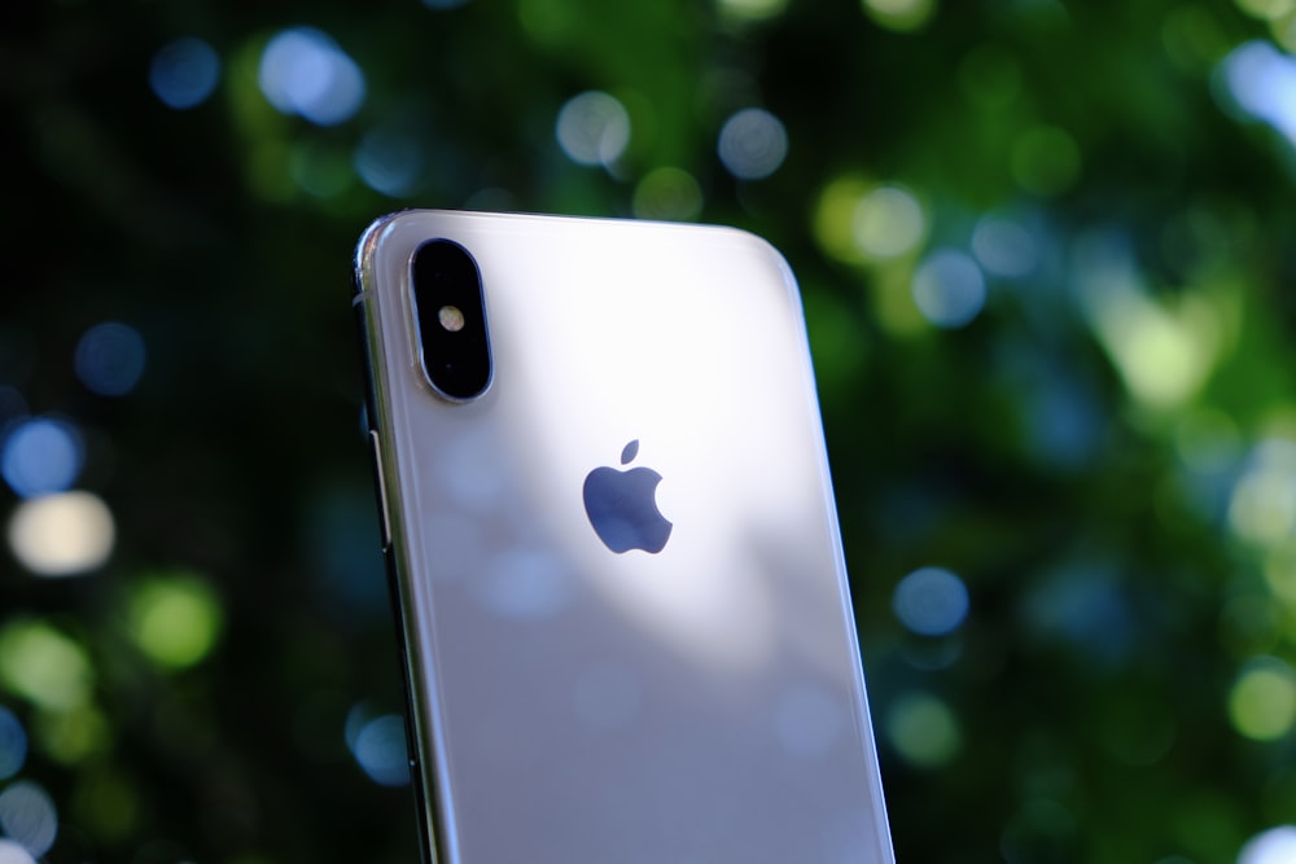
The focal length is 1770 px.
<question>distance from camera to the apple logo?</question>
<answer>247 mm.</answer>
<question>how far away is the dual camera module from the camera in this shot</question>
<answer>240 mm.</answer>
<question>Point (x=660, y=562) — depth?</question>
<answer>248 mm.</answer>
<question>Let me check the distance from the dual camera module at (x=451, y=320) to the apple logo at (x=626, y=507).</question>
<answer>36 mm.</answer>
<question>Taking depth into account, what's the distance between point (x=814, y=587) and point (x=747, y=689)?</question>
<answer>20 mm.</answer>
